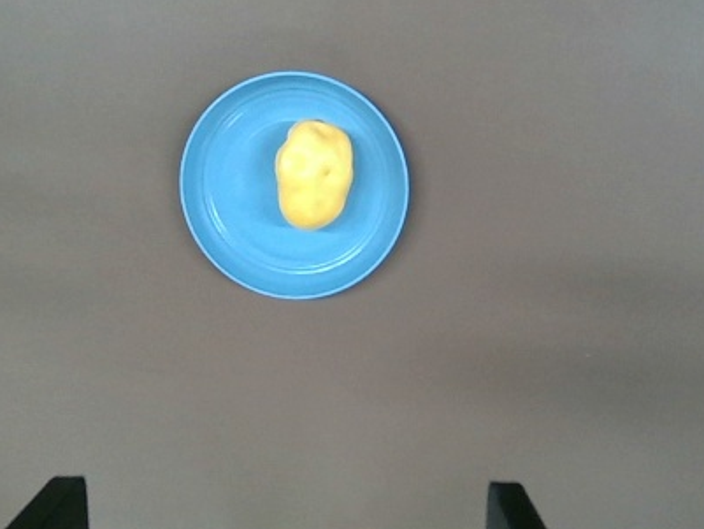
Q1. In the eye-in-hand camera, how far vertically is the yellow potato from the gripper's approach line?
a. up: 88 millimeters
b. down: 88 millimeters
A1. a

